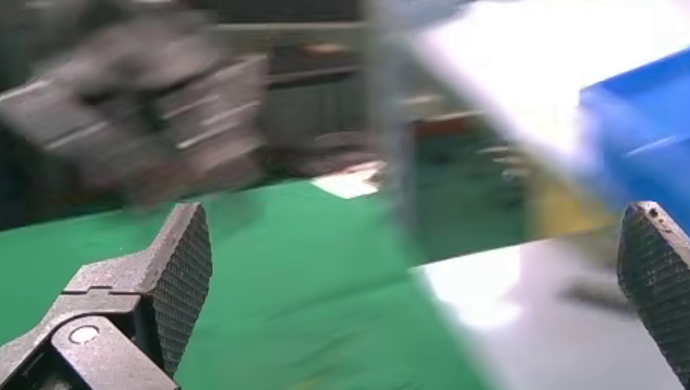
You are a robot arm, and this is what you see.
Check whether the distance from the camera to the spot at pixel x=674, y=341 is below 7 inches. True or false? true
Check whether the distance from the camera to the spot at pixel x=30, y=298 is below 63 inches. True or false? true
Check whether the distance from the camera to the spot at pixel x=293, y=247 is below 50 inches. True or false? true
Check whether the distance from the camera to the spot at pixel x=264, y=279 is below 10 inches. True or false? false
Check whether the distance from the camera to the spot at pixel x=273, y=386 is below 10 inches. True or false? false
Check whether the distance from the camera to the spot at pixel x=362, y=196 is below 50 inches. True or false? true
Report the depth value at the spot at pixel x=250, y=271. 31.7 inches
